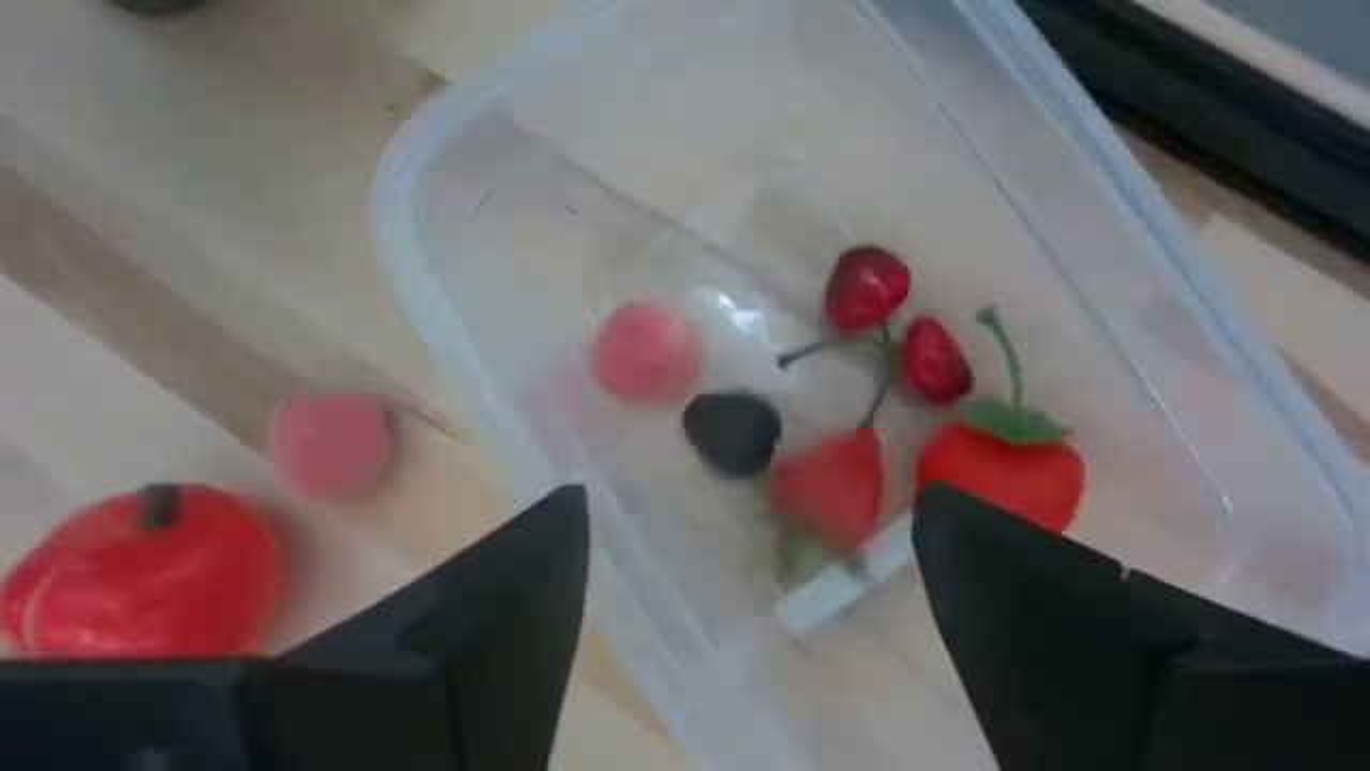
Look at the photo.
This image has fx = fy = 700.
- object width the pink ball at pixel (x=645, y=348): 0.033 metres
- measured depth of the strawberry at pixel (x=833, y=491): 0.198 metres
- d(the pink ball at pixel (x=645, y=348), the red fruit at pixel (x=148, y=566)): 0.138 metres
